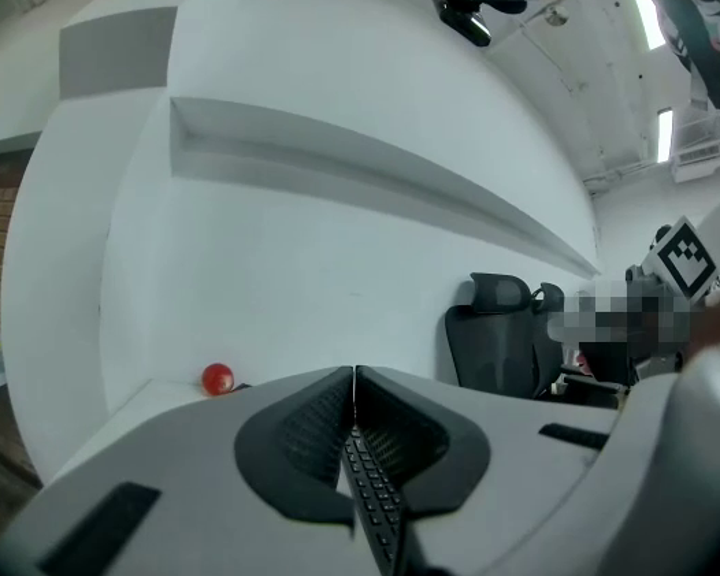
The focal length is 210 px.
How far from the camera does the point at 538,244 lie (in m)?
1.32

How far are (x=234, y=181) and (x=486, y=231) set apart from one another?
3.805 feet

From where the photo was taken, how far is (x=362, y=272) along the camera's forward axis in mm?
677

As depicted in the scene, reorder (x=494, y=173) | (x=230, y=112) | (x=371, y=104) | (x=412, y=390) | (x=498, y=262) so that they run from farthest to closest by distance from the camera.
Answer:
1. (x=498, y=262)
2. (x=494, y=173)
3. (x=371, y=104)
4. (x=230, y=112)
5. (x=412, y=390)

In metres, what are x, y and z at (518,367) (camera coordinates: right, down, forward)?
(0.726, 0.381, 0.806)

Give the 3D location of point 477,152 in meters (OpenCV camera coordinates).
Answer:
(0.528, -0.592, 0.737)

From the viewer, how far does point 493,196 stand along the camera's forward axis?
31.12 inches

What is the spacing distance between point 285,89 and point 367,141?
0.28m

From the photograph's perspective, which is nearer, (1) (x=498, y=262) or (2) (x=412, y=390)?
(2) (x=412, y=390)

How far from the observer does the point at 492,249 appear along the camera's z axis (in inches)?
39.40

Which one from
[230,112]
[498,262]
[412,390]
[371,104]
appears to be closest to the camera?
[412,390]

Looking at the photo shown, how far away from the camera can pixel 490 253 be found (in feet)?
3.26

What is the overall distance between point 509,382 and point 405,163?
1012 mm

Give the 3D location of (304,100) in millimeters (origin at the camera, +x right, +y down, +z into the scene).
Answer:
(-150, -506, 420)

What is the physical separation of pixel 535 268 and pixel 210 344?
190.2cm

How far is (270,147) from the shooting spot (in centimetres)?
53.8

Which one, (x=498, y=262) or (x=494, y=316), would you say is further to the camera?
(x=498, y=262)

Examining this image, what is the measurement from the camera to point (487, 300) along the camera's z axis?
80.0cm

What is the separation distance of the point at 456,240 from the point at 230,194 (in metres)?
0.90

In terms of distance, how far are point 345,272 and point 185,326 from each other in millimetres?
493

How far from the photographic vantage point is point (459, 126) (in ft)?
2.28

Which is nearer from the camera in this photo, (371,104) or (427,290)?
(371,104)

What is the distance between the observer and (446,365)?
838 millimetres
